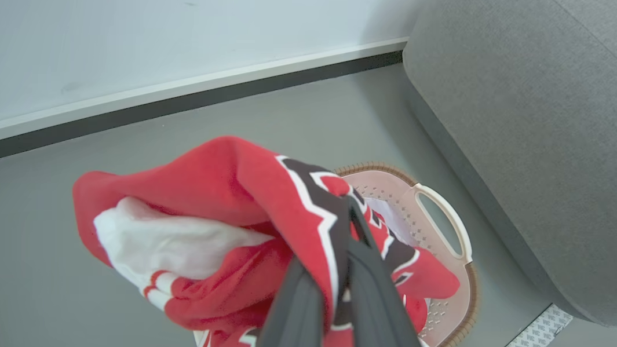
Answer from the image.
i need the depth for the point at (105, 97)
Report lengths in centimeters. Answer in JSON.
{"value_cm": 48.2}
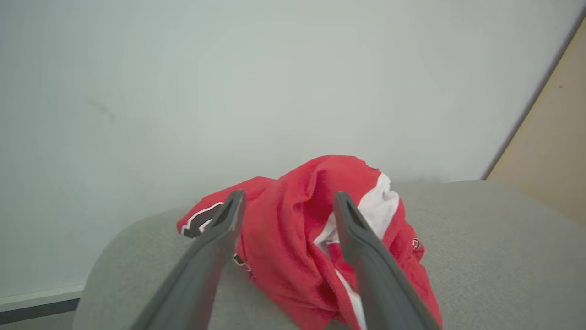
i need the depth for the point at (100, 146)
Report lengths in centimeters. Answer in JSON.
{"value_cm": 32.9}
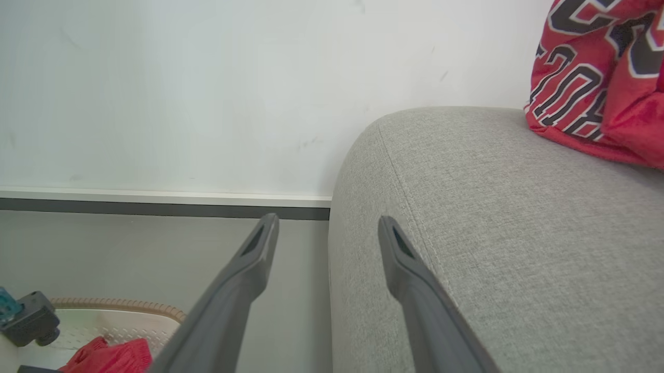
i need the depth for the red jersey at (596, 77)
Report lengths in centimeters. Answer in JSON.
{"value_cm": 17.4}
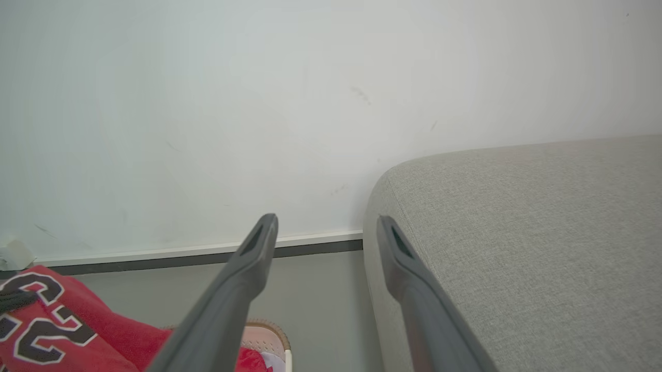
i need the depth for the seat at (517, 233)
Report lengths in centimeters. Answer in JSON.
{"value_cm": 24.8}
